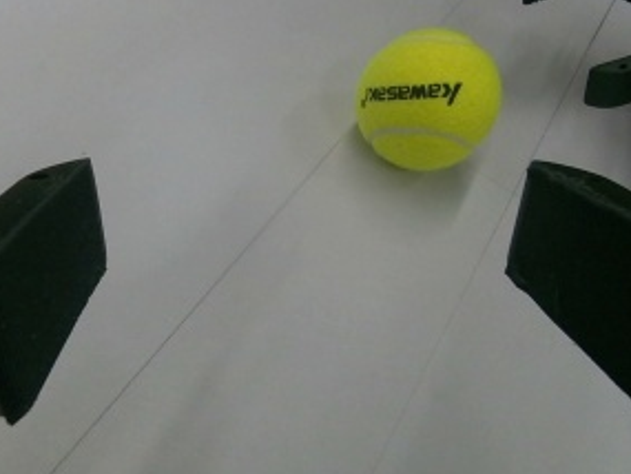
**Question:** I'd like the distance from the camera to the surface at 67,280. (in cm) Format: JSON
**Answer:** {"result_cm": 8.2}

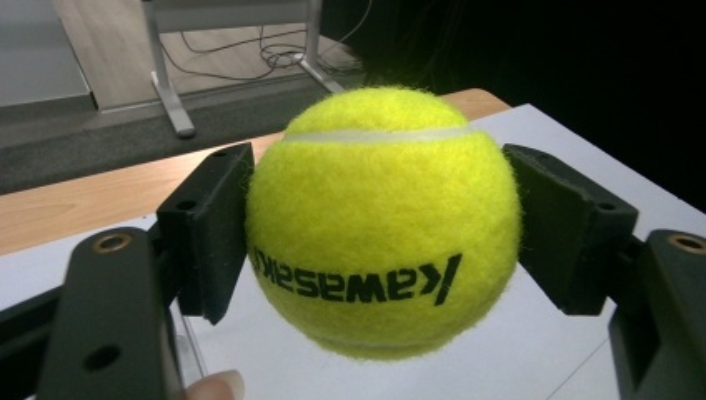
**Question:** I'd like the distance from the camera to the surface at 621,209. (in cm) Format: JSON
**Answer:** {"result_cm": 7.6}

